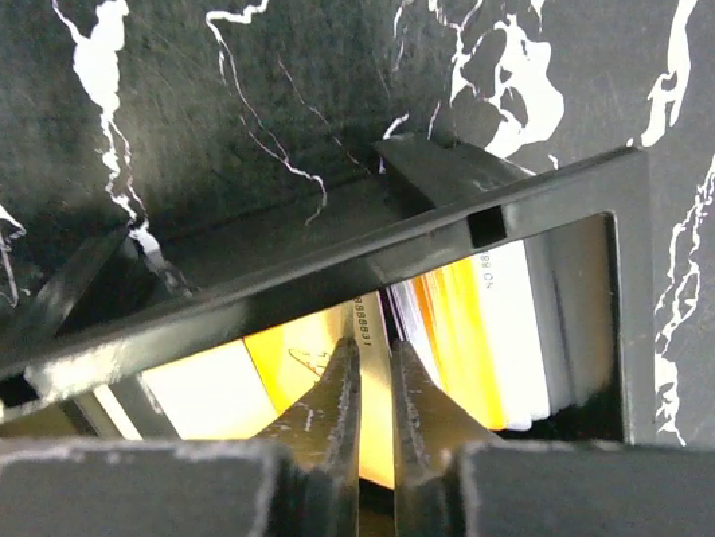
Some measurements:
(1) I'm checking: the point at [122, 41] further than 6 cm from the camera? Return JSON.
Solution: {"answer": true}
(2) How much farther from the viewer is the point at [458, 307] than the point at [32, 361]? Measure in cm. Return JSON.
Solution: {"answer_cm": 6.1}
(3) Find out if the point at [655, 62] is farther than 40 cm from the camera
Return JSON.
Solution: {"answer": false}
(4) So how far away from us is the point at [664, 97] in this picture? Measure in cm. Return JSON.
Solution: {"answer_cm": 17.7}
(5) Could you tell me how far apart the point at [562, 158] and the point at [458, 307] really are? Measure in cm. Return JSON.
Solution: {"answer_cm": 7.0}
